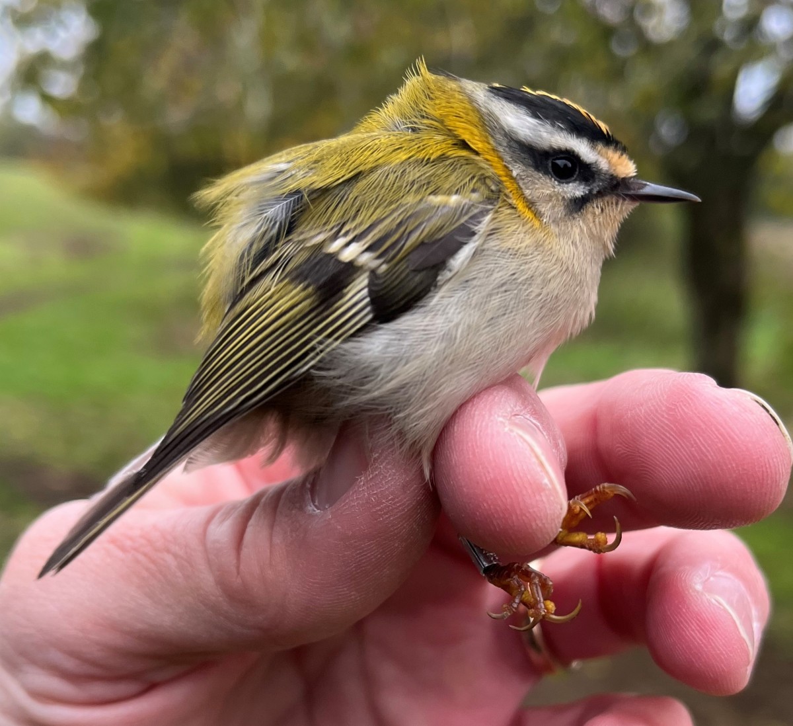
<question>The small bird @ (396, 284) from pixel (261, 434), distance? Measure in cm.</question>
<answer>Somewhere around 2.9 cm.</answer>
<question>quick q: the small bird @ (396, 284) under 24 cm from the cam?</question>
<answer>Yes.</answer>
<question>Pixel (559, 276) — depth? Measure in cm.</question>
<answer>Roughly 10.2 cm.</answer>
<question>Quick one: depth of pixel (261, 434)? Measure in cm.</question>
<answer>The depth is 11.5 cm.</answer>
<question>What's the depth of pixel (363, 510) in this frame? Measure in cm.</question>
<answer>Roughly 10.0 cm from the viewpoint.</answer>
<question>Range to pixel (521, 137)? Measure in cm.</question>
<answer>10.9 cm.</answer>
